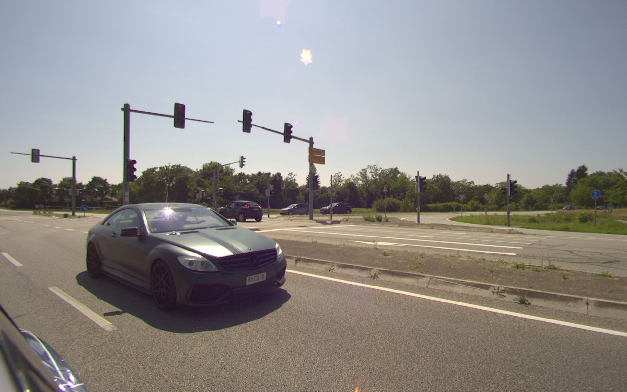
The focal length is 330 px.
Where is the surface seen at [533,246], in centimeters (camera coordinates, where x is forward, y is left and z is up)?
(930, -642, -143)

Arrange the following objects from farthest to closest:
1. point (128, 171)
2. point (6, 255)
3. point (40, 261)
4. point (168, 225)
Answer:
point (128, 171), point (6, 255), point (40, 261), point (168, 225)

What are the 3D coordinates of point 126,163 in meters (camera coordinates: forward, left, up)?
(16.70, 9.34, 1.58)

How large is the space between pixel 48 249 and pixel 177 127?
413 inches

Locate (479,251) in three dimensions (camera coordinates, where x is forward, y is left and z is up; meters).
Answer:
(8.35, -4.39, -1.41)

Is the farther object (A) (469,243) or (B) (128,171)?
(B) (128,171)

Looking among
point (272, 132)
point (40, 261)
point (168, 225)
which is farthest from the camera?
point (272, 132)

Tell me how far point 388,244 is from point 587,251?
497 cm

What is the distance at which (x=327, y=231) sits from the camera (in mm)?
14953

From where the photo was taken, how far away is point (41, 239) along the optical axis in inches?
493

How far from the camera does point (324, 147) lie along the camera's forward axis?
26.6 metres

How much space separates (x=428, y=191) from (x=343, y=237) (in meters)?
69.9

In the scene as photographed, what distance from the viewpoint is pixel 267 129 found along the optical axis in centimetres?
2252

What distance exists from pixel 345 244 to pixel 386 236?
315 centimetres

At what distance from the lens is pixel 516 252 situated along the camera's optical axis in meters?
8.29

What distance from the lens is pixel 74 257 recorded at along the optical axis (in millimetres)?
8520

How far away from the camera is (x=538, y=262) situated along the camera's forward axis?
7025 mm

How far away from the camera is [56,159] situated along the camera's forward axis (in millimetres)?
33988

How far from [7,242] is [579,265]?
57.1 ft

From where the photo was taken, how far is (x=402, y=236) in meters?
12.3

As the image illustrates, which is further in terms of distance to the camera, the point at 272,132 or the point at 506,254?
the point at 272,132

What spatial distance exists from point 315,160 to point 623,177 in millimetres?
28387

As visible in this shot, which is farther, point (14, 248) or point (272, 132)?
point (272, 132)
